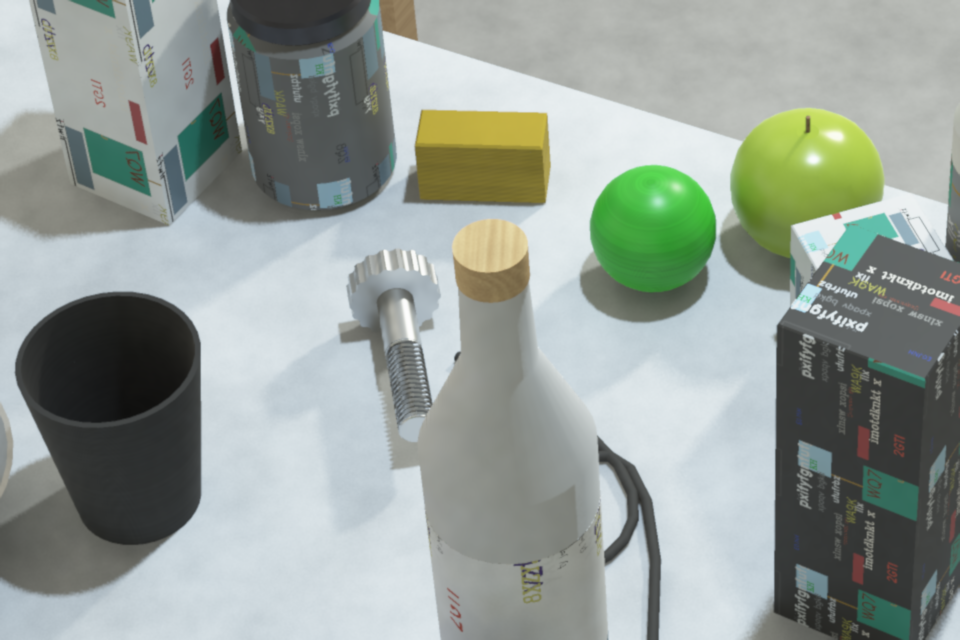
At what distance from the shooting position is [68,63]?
1565mm

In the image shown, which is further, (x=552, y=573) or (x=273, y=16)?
(x=273, y=16)

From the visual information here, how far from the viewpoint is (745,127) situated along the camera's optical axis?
3.029m

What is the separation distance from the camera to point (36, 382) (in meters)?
1.425

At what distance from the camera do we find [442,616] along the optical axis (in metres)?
1.299

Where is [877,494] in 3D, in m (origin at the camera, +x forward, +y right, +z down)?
(1.298, 0.175, 0.077)

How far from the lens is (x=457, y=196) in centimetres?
160.9

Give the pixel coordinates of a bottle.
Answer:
[510,466]

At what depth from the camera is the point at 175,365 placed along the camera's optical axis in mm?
1447

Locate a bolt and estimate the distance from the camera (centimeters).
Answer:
[399, 313], 150.9 centimeters

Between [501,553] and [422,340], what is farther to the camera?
[422,340]

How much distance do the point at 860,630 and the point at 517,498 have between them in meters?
0.239

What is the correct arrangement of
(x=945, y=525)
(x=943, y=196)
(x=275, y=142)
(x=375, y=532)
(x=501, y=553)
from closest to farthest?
1. (x=501, y=553)
2. (x=945, y=525)
3. (x=375, y=532)
4. (x=275, y=142)
5. (x=943, y=196)

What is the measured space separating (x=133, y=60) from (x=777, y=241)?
13.71 inches

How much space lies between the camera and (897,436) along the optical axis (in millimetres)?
1264

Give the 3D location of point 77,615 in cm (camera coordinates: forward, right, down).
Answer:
(142.7, -19.5, 14.3)

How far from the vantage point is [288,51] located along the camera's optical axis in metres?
1.529

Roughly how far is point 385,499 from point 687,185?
0.750 ft

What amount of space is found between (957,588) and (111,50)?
0.516 metres
